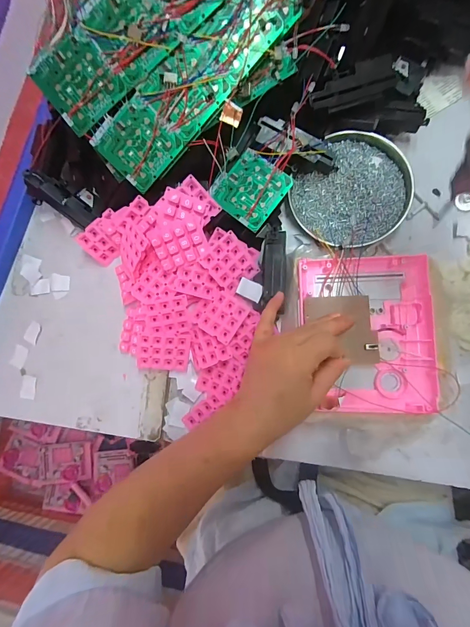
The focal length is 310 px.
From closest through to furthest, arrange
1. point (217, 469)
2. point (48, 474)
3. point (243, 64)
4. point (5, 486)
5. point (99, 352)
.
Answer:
point (217, 469) → point (243, 64) → point (99, 352) → point (48, 474) → point (5, 486)

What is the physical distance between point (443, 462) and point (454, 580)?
11.7 centimetres

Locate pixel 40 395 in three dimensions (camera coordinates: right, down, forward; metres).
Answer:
(-0.260, 0.109, 0.416)

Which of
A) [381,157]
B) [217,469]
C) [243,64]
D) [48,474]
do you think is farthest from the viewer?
[48,474]

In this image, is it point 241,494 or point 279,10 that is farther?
point 241,494

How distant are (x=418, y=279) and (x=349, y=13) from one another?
27.4 centimetres

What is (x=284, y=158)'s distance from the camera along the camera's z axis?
0.345 m

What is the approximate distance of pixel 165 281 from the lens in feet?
1.203

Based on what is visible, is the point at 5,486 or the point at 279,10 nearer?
the point at 279,10

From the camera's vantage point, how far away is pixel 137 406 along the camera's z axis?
389mm

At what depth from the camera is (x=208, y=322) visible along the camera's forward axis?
35.8cm

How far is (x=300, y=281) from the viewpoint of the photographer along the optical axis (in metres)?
0.345

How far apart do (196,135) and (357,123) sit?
18.9 centimetres

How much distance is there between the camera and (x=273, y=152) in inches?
13.69

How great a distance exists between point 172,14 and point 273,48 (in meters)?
0.102

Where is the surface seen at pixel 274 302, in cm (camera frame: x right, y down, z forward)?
(4.2, -1.2, 32.8)

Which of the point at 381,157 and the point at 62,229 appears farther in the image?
the point at 62,229

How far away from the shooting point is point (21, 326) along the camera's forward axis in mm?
424

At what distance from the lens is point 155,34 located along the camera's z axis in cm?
29.9

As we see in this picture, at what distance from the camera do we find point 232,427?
28.6 cm

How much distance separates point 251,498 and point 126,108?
49.4 centimetres

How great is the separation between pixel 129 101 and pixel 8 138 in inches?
8.45

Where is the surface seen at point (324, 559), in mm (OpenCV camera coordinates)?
(69, 190, 241)
